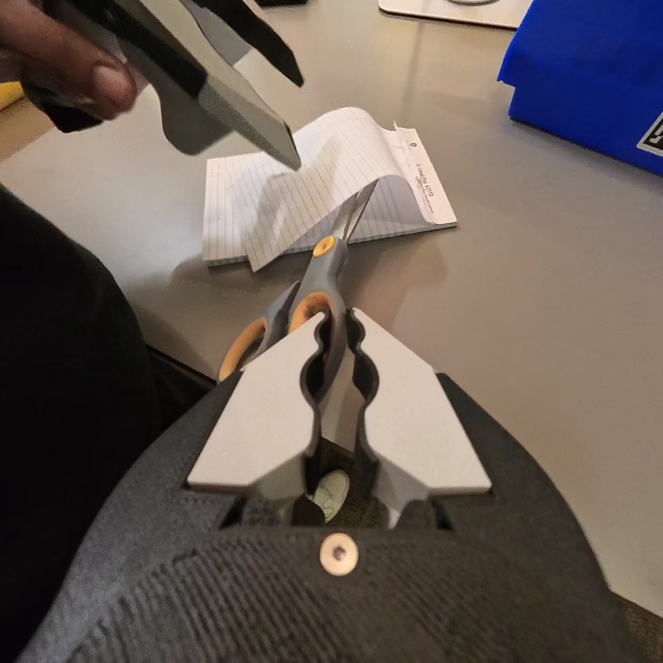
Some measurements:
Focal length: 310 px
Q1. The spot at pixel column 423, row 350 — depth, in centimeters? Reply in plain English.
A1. The distance from the camera to the spot at pixel column 423, row 350 is 20.1 centimeters.

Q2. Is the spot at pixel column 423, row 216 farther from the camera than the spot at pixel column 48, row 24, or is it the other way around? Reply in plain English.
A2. Comparing the spot at pixel column 48, row 24 and the spot at pixel column 423, row 216, the more distant object is the spot at pixel column 423, row 216.

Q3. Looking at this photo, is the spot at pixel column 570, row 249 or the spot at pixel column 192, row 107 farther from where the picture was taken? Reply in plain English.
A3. Between the spot at pixel column 570, row 249 and the spot at pixel column 192, row 107, the greater distance from the camera belongs to the spot at pixel column 570, row 249.

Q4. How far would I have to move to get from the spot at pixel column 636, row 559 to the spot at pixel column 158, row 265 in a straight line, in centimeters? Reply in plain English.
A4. A string stretched from the spot at pixel column 636, row 559 to the spot at pixel column 158, row 265 would measure 34.5 centimeters.

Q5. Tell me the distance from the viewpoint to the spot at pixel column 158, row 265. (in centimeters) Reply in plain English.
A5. Measured from the camera, the spot at pixel column 158, row 265 is 25.4 centimeters away.

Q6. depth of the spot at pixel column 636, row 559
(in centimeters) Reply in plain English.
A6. The camera is separated from the spot at pixel column 636, row 559 by 14.1 centimeters.

